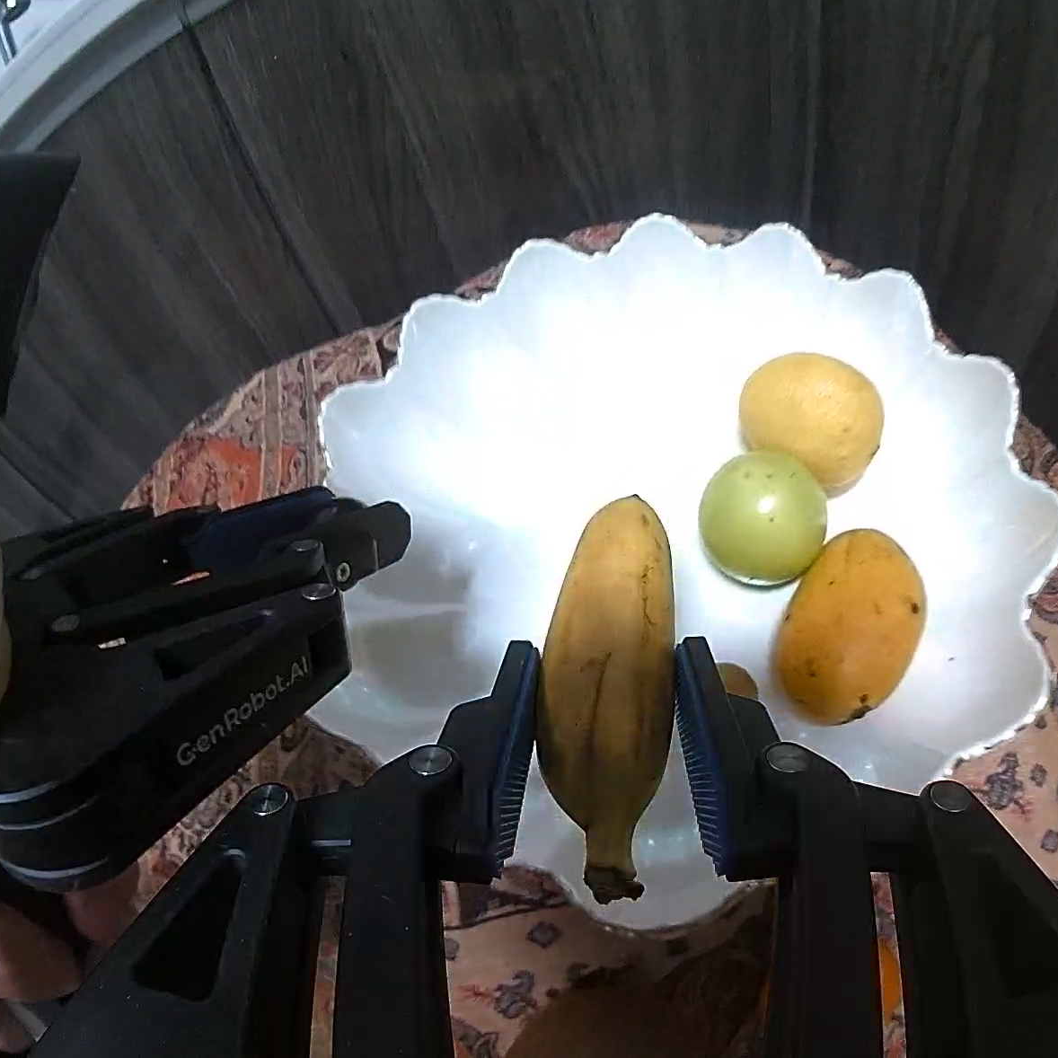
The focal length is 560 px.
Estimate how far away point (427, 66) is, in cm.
26.4
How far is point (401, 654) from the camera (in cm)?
18.8
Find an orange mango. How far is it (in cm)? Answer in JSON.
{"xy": [853, 622], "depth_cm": 15.9}
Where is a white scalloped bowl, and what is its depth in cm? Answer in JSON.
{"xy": [417, 357], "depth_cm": 23.8}
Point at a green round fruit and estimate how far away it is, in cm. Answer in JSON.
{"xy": [764, 516], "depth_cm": 18.2}
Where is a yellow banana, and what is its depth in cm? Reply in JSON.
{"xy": [605, 655], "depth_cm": 11.0}
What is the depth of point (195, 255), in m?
0.295
